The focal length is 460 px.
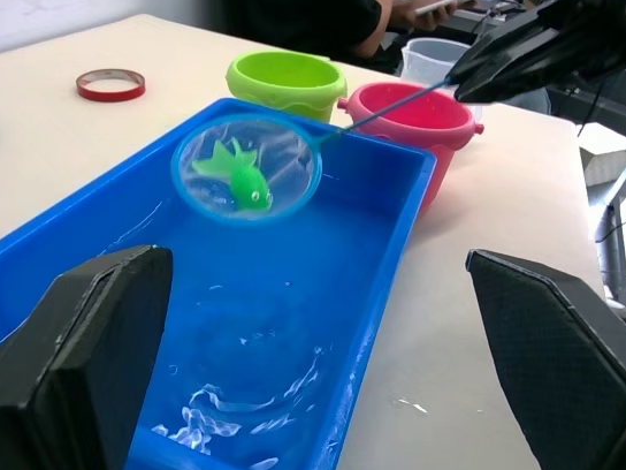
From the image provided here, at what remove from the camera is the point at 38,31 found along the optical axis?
0.728m

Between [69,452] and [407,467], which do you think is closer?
[69,452]

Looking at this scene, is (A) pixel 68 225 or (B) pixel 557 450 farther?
(A) pixel 68 225

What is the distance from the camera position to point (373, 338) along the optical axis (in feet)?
0.658

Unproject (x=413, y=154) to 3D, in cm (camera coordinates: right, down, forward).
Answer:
(8.1, -6.4, 36.5)

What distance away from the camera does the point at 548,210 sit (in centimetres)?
48.0

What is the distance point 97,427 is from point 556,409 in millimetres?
68

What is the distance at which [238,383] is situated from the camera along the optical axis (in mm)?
247

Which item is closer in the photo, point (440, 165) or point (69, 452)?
point (69, 452)

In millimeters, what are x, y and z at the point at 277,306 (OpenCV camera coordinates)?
(-23, 47, 295)

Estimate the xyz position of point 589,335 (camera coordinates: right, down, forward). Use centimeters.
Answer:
(3.9, 1.4, 6.4)

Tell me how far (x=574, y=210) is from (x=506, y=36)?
0.327m

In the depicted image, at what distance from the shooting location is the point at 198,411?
9.05 inches

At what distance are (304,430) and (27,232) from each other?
0.177m

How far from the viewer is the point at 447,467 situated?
232 mm

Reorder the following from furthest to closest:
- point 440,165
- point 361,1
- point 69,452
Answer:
point 361,1
point 440,165
point 69,452

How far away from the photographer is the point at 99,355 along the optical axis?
6.1 cm

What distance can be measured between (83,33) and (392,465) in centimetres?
86.2

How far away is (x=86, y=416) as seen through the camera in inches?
2.38

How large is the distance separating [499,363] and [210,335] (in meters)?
0.210

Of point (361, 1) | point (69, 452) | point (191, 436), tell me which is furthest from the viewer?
point (361, 1)

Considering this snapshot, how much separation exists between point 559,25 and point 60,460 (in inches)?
9.92

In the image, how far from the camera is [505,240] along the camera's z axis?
421 millimetres
